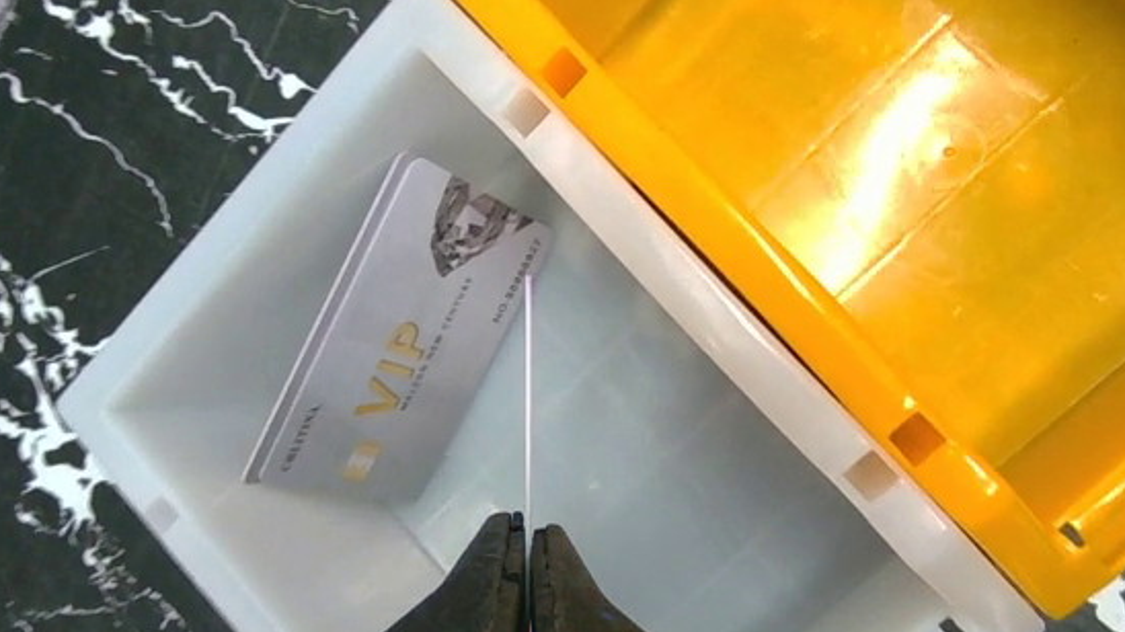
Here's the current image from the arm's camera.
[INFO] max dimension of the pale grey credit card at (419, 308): 8.3cm.
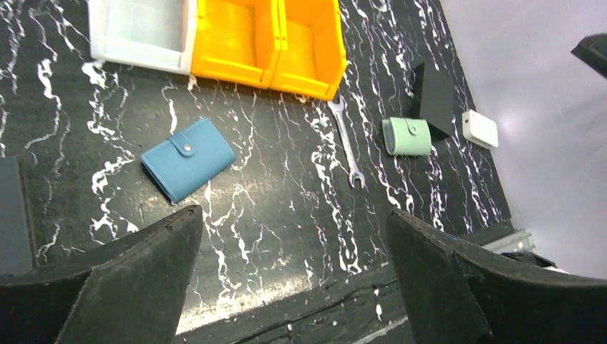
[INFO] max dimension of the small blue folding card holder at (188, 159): 10.6cm.
